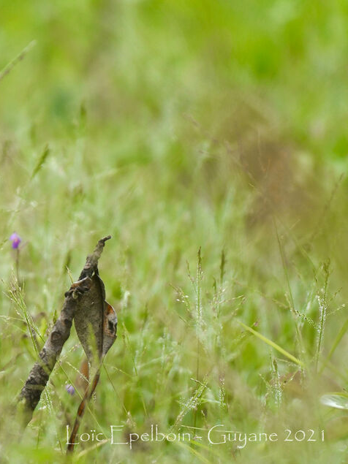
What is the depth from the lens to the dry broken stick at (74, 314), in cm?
917.8
